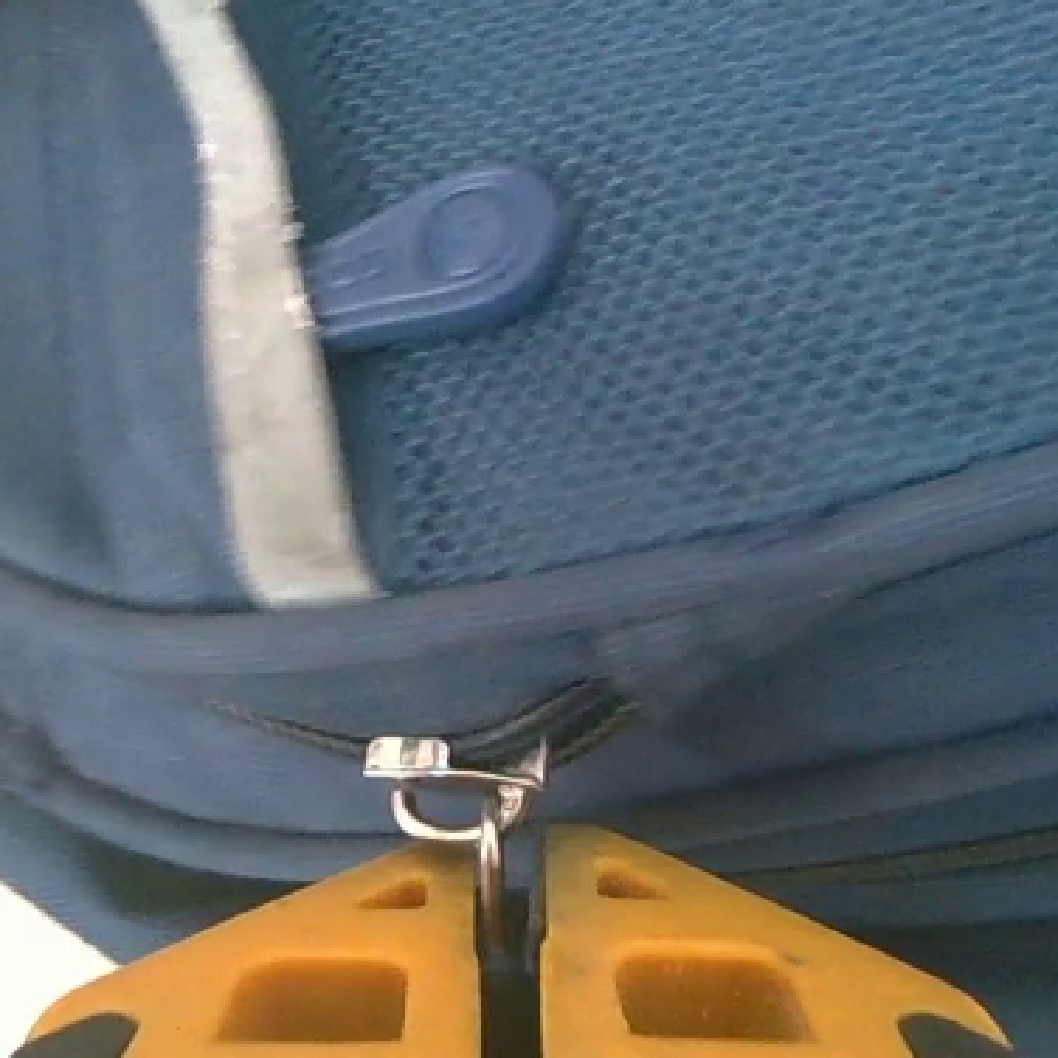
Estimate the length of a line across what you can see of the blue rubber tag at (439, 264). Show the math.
Physical size ≈ 1.3 cm
Edge pixels: (416, 194), (464, 335)
Size in pixels = √((464 − 416)² + (335 − 194)²) = 149 px
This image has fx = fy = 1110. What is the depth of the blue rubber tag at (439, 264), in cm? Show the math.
Depth = focal length × physical size ÷ size in pixels = 1110 × 1.3 ÷ 149 = 9.7 cm
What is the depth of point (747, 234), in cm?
8.3
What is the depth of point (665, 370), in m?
0.083
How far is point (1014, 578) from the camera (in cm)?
8.0
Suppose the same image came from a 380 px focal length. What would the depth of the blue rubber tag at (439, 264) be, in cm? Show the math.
Depth = focal length × physical size ÷ size in pixels = 380 × 1.3 ÷ 149 = 3.3 cm
